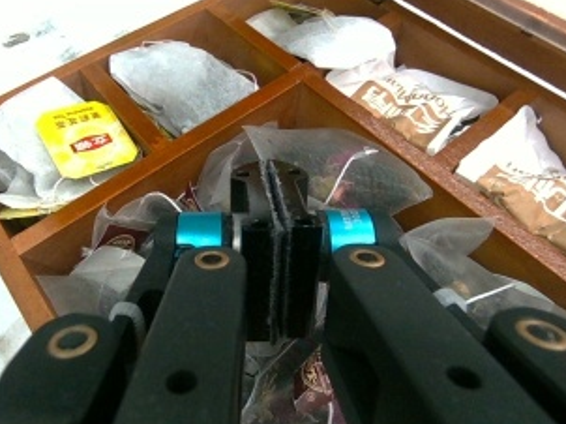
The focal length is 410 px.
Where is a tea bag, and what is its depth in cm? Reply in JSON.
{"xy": [184, 85], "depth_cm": 15.9}
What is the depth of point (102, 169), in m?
0.14
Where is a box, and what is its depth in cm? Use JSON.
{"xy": [297, 102], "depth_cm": 16.1}
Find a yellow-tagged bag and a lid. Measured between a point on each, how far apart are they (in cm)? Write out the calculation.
Yellow-tagged bag: pixel (90, 145), depth ≈ 14.5 cm
Lid: pixel (525, 27), depth ≈ 14.8 cm
Difference in the image plane ≈ 16.4 cm
Depth difference = 14.8 − 14.5 = 0.3 cm
Total distance = √(difference in the image plane² + depth difference²) = √(16.4² + 0.3²) = 16.4 cm
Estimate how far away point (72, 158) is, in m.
0.14
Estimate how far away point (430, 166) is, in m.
0.14
